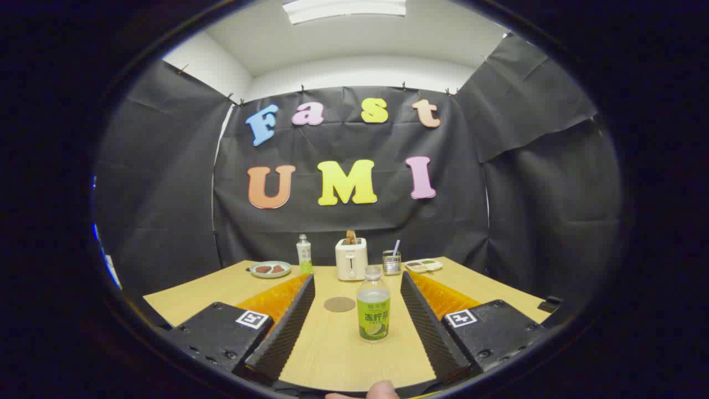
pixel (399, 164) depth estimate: 101 cm.
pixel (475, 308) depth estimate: 6 cm.
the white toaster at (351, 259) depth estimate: 64 cm.
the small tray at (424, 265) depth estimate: 71 cm.
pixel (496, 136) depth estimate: 77 cm.
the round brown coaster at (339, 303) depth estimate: 43 cm.
